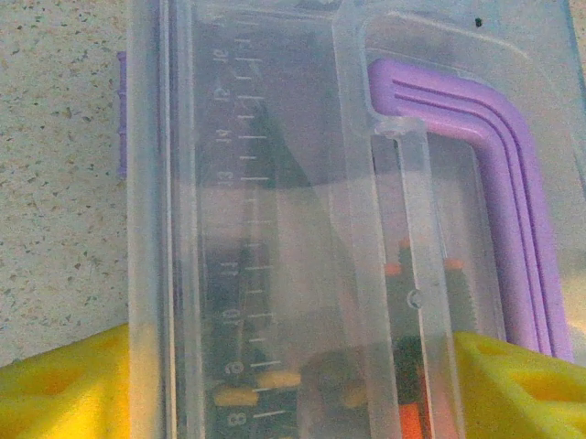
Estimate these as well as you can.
Depth of the spot at x=513, y=148 minus depth of the spot at x=113, y=426?
(A) 8 centimetres (B) 4 centimetres (C) 12 centimetres (D) 6 centimetres

(D) 6 centimetres

Say the depth of the spot at x=401, y=317.
(A) 9 centimetres (B) 5 centimetres (C) 19 centimetres

(A) 9 centimetres

distance from camera to the spot at x=197, y=319?
(A) 8 centimetres (B) 17 centimetres (C) 35 centimetres

(A) 8 centimetres

Which one is deeper in the image, the spot at x=554, y=414 or the spot at x=421, y=328?
(A) the spot at x=421, y=328 (B) the spot at x=554, y=414

(A) the spot at x=421, y=328

At what distance from the camera does the spot at x=314, y=384 appear?
(A) 2 centimetres (B) 9 centimetres (C) 4 centimetres (D) 19 centimetres

(B) 9 centimetres

